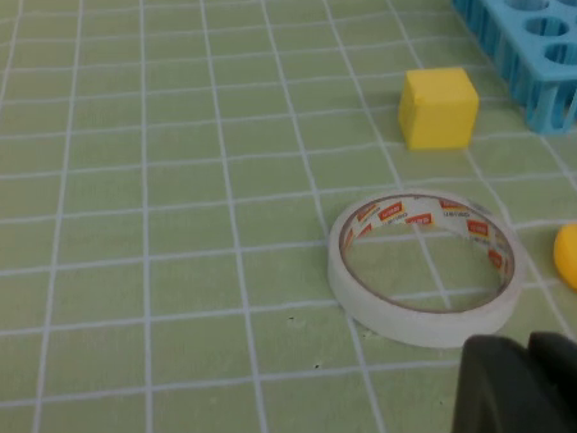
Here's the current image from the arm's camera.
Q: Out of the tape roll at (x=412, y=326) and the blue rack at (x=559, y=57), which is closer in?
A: tape roll
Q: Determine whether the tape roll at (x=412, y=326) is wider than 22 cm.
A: nope
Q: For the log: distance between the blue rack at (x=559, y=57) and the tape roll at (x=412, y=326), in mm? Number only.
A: 216
